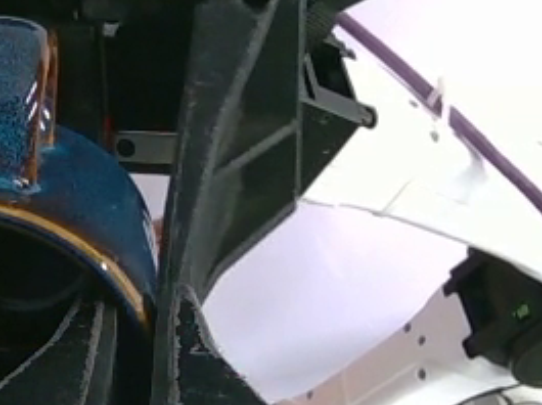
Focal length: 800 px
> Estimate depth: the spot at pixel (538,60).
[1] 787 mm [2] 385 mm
1
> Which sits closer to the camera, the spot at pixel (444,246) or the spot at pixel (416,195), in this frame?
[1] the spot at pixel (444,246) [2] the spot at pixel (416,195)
2
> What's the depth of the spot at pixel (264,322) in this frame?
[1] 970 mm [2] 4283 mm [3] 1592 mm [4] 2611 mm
1
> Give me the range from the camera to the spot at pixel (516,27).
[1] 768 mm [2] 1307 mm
1
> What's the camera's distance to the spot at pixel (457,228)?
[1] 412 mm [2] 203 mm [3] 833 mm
1
